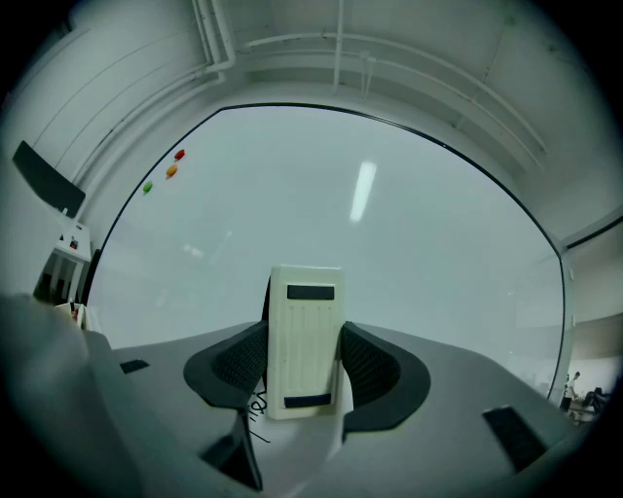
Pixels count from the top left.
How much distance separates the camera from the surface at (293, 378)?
About 7.9 cm
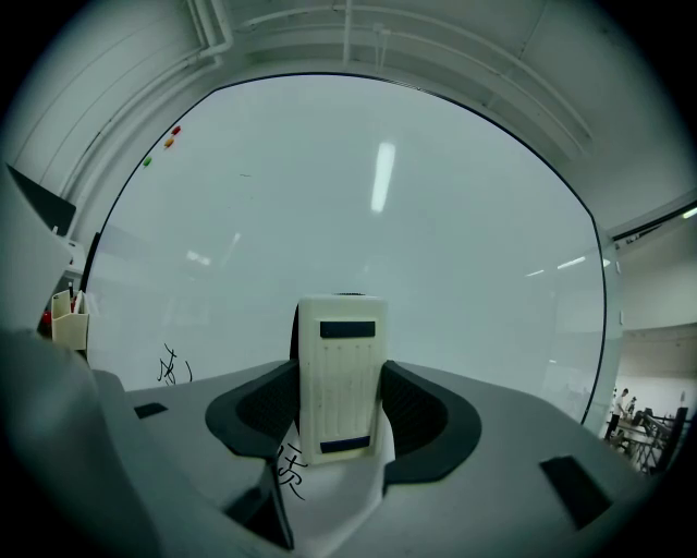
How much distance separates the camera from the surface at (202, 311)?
About 12.7 cm
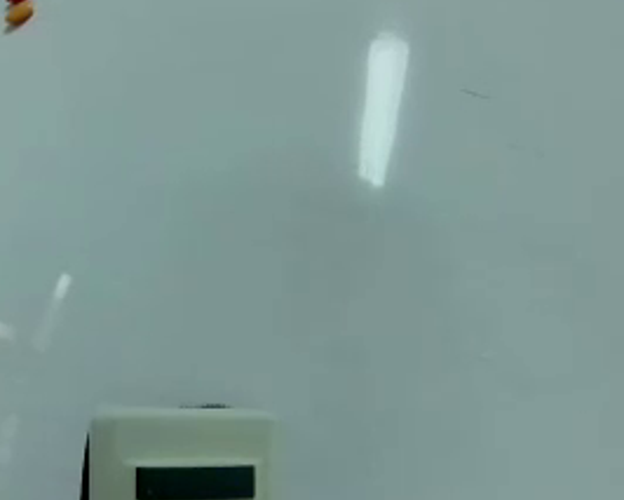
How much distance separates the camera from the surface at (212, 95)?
About 18.0 cm
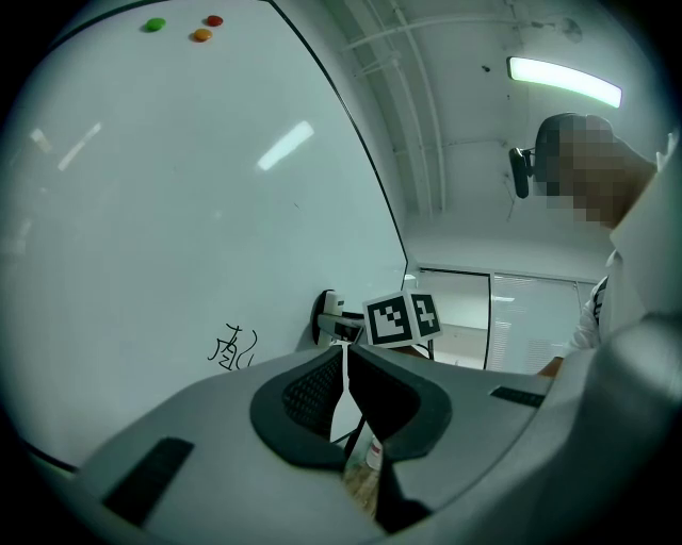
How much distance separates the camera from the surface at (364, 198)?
About 44.7 cm
